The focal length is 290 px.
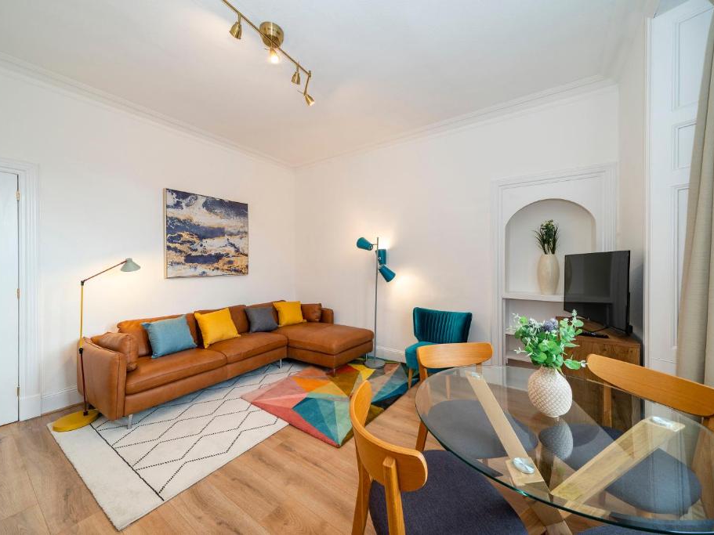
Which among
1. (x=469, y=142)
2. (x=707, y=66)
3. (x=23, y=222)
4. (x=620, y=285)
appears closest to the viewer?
(x=707, y=66)

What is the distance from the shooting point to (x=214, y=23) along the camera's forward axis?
7.07 feet

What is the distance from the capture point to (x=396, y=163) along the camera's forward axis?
13.2 feet

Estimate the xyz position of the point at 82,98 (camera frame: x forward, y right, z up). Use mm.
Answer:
(2978, -2686, 1667)

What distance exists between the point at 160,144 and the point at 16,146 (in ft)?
3.81

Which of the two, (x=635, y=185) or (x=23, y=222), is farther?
(x=23, y=222)

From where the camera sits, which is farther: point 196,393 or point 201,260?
point 201,260

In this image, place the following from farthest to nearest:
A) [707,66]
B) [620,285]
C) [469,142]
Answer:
[469,142] > [620,285] > [707,66]

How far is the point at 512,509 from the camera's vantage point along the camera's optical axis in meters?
1.03

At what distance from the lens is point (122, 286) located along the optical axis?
3.25m

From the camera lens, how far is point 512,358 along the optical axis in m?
3.39

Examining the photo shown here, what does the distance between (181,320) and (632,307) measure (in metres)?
4.33

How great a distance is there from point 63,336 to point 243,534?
271 centimetres

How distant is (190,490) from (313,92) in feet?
11.1

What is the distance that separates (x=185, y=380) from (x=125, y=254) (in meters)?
1.56

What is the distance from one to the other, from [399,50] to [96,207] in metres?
3.29

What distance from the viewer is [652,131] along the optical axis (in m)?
1.89

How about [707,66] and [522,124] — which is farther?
[522,124]

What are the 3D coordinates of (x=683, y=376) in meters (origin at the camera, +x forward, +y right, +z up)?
(1.49, 1.72, -0.57)

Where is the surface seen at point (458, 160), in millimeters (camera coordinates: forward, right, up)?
(3555, 1261, 1305)

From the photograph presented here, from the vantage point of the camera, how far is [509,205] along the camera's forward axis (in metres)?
3.23

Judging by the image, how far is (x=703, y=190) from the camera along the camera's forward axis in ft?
4.65

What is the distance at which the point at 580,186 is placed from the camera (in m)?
2.86
